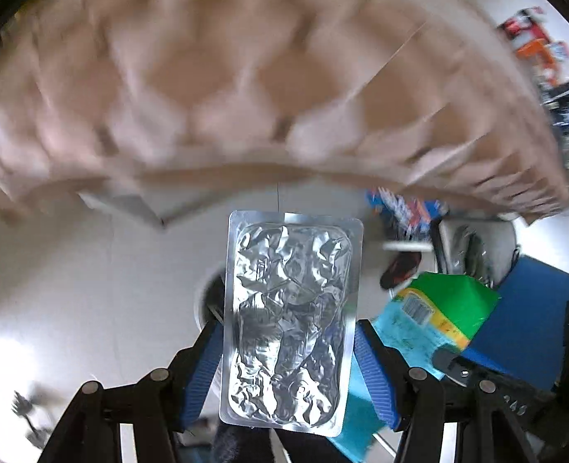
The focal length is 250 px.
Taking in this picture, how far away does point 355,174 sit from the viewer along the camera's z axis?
0.732ft

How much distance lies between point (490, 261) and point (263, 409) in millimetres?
713

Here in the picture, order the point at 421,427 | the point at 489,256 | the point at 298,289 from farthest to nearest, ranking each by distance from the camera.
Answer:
the point at 489,256 > the point at 298,289 > the point at 421,427

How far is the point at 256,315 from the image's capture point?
11.7cm

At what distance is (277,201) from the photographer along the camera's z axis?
87.2 centimetres

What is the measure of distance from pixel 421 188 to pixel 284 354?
233 millimetres

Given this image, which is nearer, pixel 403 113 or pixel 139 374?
pixel 403 113

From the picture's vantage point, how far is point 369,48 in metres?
0.13

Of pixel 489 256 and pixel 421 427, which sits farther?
pixel 489 256

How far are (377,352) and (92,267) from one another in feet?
3.00

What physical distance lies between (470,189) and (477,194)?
2.8 cm

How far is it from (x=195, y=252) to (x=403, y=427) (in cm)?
79.6

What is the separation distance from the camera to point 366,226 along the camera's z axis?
94.1cm

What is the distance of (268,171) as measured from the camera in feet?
0.69

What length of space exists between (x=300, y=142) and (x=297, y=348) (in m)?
0.13

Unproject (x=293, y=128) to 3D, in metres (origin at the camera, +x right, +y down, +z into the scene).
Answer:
(0.005, -0.067, 0.155)

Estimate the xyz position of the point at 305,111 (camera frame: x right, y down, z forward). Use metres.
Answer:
(0.012, -0.071, 0.139)

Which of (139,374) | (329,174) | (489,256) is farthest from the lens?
(139,374)

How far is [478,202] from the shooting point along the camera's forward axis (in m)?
0.29

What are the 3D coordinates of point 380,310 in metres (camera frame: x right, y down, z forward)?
(0.375, 0.302, 0.908)

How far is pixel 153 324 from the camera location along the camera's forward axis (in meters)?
0.71

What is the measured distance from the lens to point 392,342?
0.18 meters
